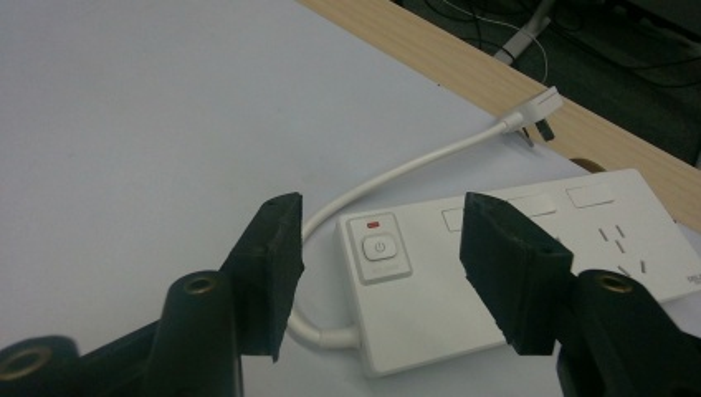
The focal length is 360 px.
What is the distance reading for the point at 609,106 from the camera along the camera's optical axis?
1.26 m

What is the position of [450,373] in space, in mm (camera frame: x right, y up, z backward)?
(54, -95, -194)

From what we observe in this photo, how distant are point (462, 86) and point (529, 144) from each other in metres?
0.08

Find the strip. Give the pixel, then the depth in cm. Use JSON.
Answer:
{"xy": [422, 301], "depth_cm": 18.6}

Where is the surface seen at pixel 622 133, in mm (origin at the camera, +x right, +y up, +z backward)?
(248, 59, -325)

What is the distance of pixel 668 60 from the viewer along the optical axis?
141.4 cm

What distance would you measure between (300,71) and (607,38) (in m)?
1.68

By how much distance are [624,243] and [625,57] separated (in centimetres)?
160.8

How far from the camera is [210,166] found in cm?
23.9

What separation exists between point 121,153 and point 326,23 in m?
0.20

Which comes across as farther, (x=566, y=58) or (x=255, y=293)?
(x=566, y=58)

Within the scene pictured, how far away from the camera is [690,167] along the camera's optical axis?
1.020ft

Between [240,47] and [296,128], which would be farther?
[240,47]

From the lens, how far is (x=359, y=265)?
0.19 metres

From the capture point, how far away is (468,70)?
322 mm

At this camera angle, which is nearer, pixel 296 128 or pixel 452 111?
pixel 296 128

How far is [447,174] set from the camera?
25.7 cm

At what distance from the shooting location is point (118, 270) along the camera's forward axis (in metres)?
0.20
